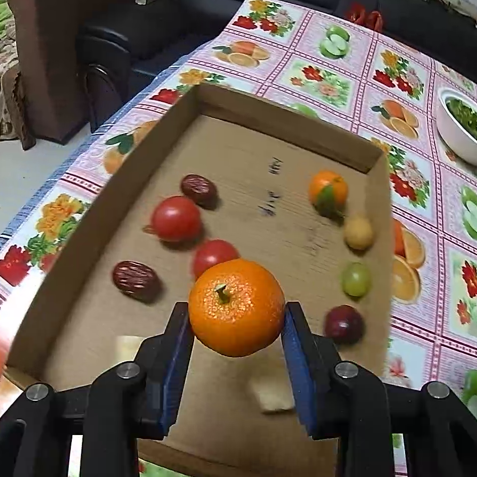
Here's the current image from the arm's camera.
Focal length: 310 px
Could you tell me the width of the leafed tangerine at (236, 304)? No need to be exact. about 0.04 m
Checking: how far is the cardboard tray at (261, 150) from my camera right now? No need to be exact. about 0.30 m
